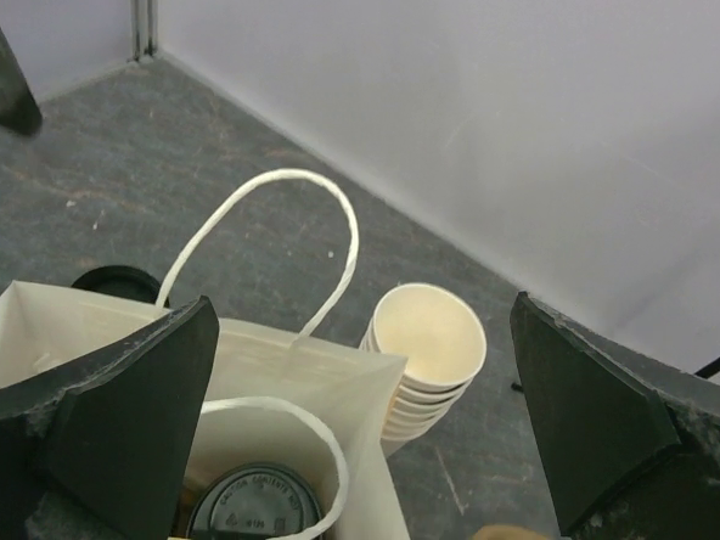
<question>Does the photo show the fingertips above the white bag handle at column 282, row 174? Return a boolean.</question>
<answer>False.</answer>
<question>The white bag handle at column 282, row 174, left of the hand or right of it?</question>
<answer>Left.</answer>
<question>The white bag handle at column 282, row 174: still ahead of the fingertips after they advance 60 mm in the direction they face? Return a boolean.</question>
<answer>True</answer>
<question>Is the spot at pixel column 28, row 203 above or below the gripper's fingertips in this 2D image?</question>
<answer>Above.</answer>
